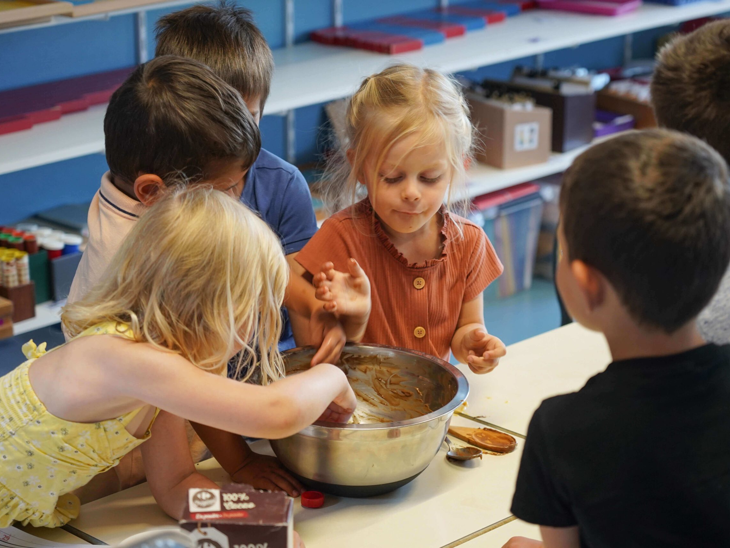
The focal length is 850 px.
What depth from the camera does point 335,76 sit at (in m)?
2.67

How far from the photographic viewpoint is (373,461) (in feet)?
3.57

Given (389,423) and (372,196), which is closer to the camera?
(389,423)

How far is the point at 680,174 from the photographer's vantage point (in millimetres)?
724

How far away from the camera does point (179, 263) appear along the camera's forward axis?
100 centimetres

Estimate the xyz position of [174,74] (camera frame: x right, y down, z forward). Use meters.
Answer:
(-0.27, -0.29, 1.22)

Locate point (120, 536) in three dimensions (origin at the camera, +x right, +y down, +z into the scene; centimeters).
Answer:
(-31, 33, 107)

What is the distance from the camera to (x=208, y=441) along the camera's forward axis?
3.97 feet

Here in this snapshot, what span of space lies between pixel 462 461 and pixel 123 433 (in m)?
0.48

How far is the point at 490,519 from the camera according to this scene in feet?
3.62

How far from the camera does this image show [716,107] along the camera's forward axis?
1078 mm

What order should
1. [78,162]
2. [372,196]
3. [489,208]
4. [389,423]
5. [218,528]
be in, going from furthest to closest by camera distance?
[489,208] > [78,162] > [372,196] > [389,423] > [218,528]

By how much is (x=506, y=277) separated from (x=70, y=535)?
8.75ft

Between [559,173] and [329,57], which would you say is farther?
[559,173]

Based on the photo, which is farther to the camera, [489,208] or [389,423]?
[489,208]

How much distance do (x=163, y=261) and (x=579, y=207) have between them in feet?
1.64

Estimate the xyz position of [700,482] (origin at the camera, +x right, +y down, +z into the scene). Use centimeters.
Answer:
(30, 19, 76)

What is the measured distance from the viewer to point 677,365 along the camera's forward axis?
30.2 inches

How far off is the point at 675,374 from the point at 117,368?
0.62 metres

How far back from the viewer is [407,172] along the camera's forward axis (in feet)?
4.61

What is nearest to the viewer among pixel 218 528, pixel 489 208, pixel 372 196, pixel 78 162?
pixel 218 528

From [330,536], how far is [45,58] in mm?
1970

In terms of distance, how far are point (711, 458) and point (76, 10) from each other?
1884 millimetres
